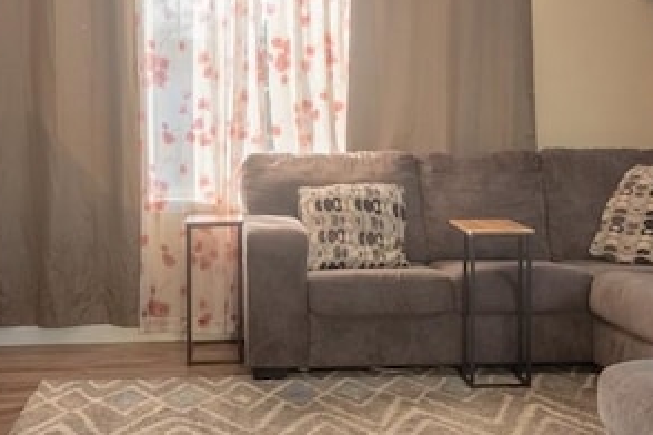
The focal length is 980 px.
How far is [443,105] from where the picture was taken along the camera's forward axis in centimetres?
492

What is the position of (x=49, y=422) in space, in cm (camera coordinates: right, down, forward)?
(-101, 74, 359)

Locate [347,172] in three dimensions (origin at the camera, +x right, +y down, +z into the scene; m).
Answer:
(0.10, -0.22, 4.67)

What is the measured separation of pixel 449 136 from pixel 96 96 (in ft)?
5.79

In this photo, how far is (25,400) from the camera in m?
3.89

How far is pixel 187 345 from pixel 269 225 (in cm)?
79

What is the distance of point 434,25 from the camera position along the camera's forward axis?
4.88m

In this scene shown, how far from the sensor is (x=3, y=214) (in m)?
4.73

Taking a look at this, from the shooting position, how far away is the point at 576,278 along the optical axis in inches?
167

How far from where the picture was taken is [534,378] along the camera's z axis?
4213mm

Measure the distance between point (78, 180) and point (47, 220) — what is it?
24cm

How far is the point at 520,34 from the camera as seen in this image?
493cm

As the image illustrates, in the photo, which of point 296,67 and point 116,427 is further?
point 296,67

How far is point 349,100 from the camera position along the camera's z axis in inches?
192

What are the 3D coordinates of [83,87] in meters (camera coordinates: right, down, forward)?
(-1.19, -0.64, 4.75)

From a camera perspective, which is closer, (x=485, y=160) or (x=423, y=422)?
(x=423, y=422)

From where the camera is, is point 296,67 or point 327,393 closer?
point 327,393

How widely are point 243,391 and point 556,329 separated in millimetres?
1376

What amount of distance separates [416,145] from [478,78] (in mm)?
463

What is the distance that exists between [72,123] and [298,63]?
3.77 ft

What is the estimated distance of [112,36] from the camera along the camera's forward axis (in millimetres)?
4735
